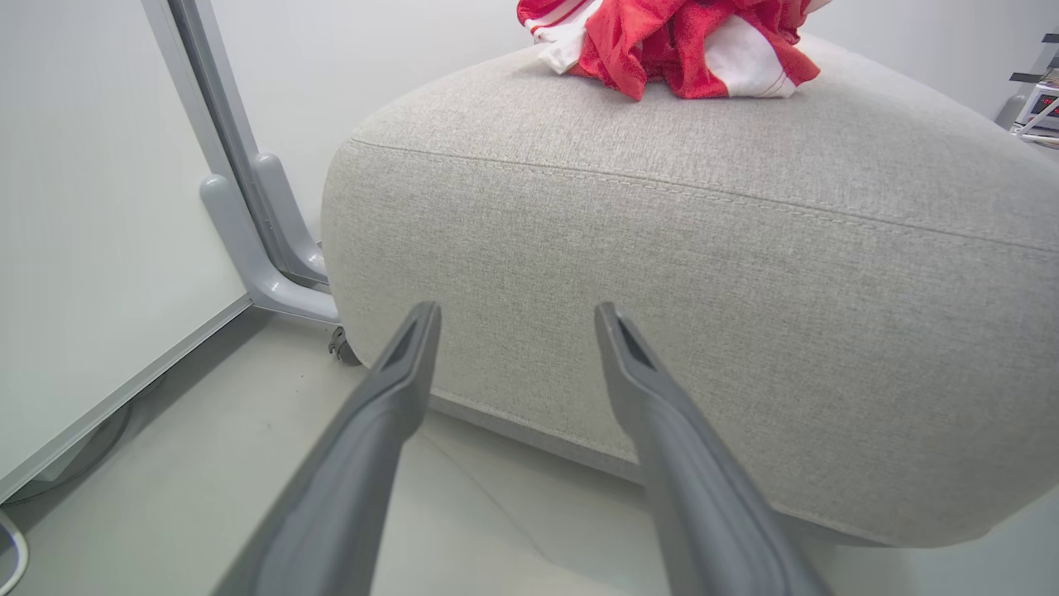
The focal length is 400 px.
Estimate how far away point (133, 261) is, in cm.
41.6
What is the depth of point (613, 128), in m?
0.255
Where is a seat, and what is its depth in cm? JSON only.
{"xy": [662, 248], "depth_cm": 22.7}
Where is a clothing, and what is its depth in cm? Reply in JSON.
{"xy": [679, 40], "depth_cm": 26.8}
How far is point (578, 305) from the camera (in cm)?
25.7
